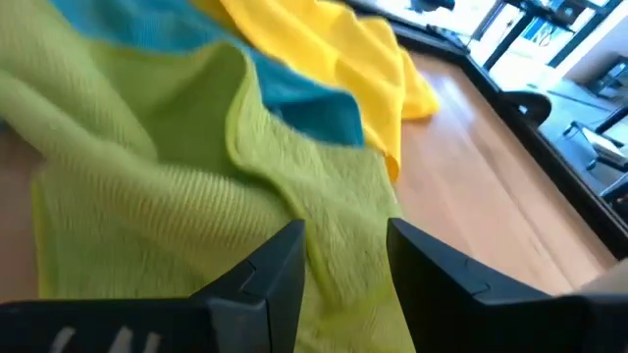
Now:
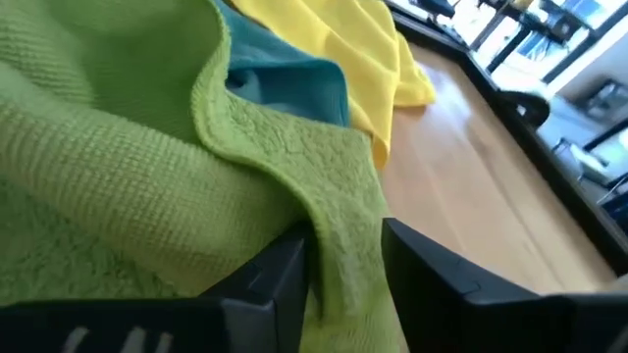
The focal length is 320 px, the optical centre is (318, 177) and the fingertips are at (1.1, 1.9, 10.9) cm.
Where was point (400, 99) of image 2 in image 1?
[407, 112]
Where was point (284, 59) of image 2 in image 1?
[303, 93]
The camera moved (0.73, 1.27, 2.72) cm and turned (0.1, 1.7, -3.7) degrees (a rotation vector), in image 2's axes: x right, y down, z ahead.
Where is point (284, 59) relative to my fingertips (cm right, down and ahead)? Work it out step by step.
Match in image 1: (303, 93)
Lens distortion: small
Without the rotation = (303, 93) rotated by (-0.1, -1.7, 3.7) degrees = (299, 92)
Parallax in y = 92 - 59 = 33 px
Pixels from centre = 92 - 177 = -85 px
Depth = (focal length · move down - pixels from centre · move ahead) / parallax = (320 · 1.27 - (-85) · 2.72) / 33 = (406.4 - (-231.2)) / 33 = 637.6 / 33 = 19.3 cm
Right of the camera = (x - centre x) · depth / focal length = (284 - 318) · 19.3 / 320 = -2.1 cm
Down from the camera = (y - centre y) · depth / focal length = (59 - 177) · 19.3 / 320 = -7.1 cm
Offset = (right, down, depth) - fingertips = (-2.1, -7.1, 19.3) - (1.1, 1.9, 10.9) = (-3.2, -9.0, 8.4) cm
Between the fingers? no
